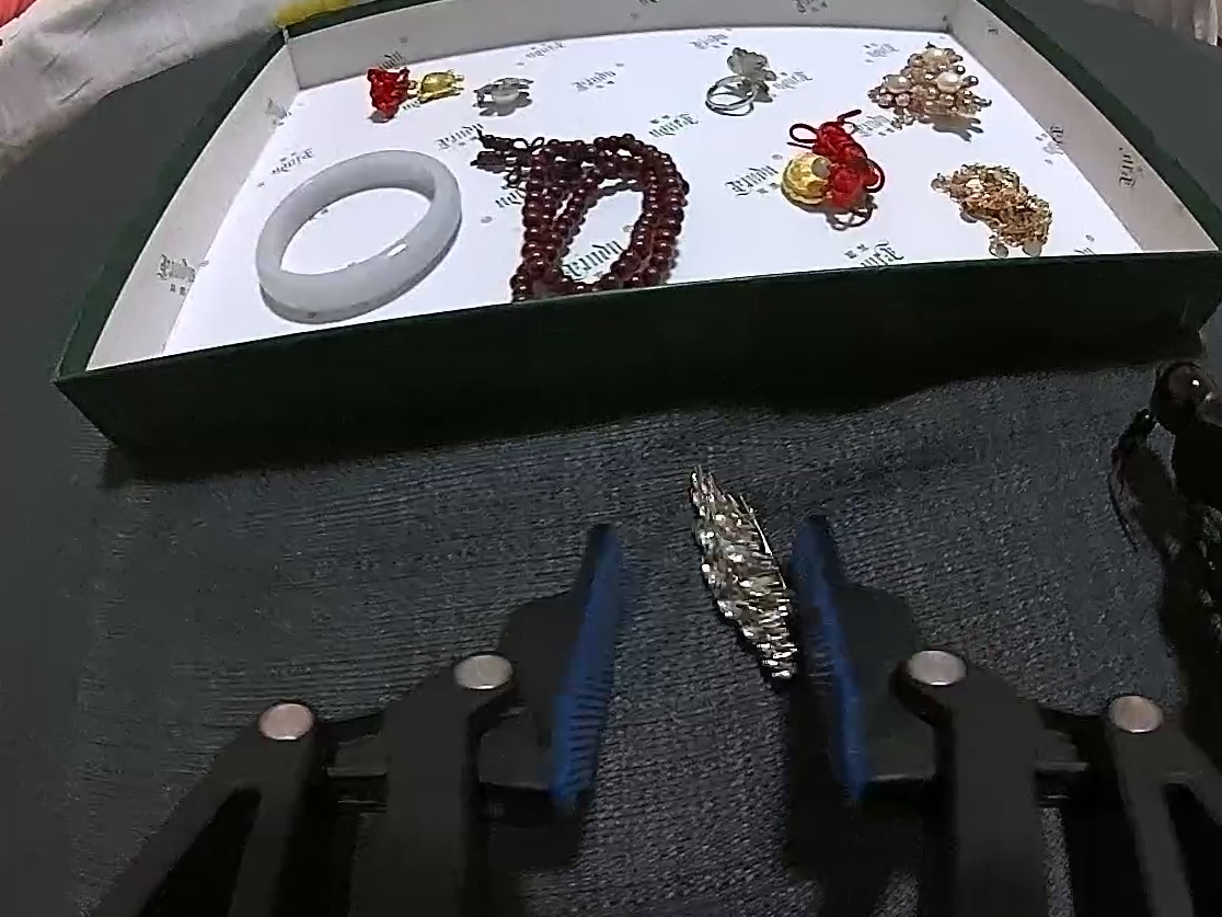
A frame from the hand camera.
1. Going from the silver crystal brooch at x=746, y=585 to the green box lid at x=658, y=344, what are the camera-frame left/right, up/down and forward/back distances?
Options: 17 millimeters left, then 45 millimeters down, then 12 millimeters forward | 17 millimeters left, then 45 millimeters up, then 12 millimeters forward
17 millimeters left, then 45 millimeters up, then 12 millimeters forward
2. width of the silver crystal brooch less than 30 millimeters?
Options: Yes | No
Yes
